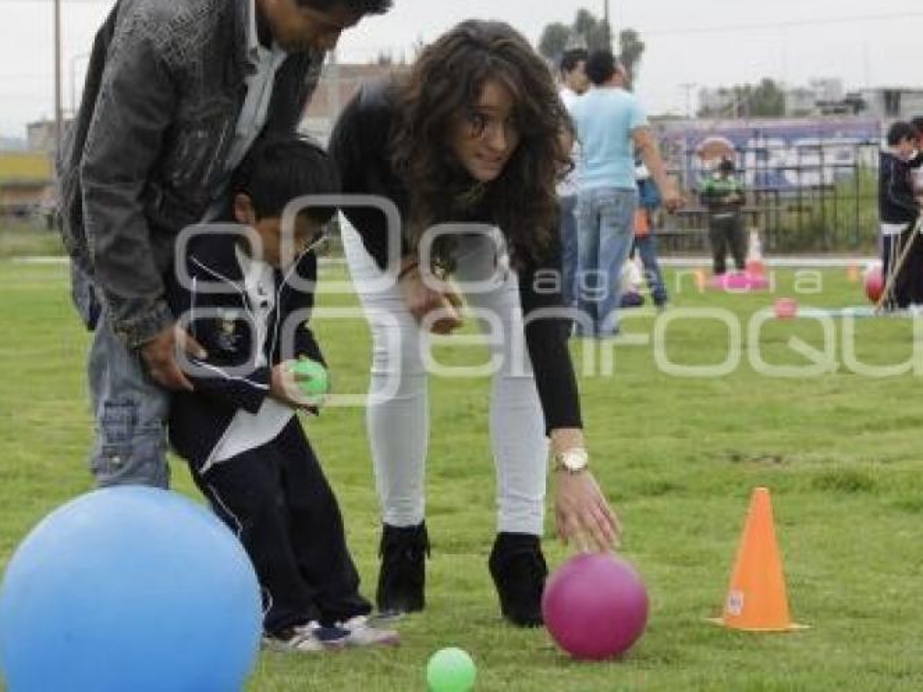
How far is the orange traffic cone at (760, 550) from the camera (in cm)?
494.9
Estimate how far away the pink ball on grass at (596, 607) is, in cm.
455.5
